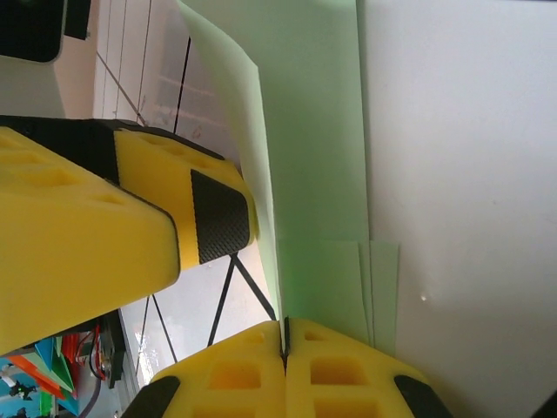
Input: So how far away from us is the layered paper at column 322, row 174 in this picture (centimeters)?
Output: 9.4 centimeters
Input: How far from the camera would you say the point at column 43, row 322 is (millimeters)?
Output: 64 millimeters
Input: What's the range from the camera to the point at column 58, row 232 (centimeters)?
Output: 6.2 centimeters
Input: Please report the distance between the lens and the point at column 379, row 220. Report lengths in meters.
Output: 0.081 meters
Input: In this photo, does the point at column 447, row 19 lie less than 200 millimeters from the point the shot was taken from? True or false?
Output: true
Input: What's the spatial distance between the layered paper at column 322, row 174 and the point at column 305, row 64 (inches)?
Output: 1.3 inches
